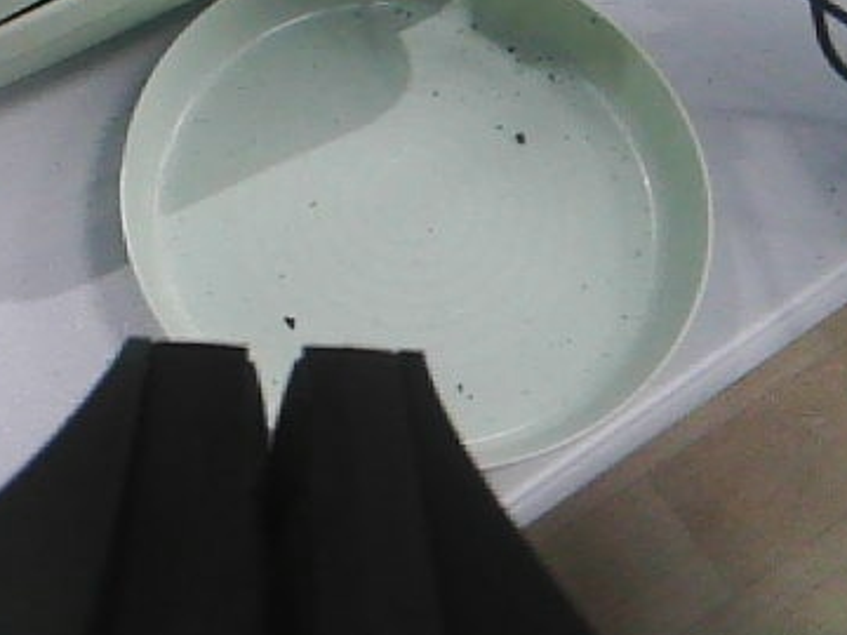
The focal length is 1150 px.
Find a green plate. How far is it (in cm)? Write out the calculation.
Pixel: (394, 146)
Edges: (138, 110), (705, 276)
Size in the image = √((705 - 138)² + (276 - 110)²) = 591 px
Physical size ≈ 18.4 cm
Distance from the camera = focal length × physical size / size in the image = 1150 × 18.4 / 591 = 35.8 cm
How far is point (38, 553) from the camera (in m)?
0.078
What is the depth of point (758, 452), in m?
1.111
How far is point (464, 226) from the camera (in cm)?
37.3
